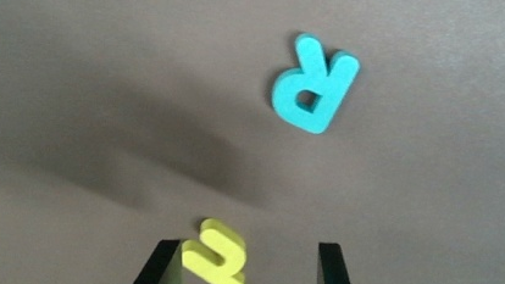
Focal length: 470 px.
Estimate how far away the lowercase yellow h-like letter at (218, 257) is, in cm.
20.6
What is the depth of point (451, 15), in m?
0.180
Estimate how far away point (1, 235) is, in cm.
20.1
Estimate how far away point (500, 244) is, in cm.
21.6
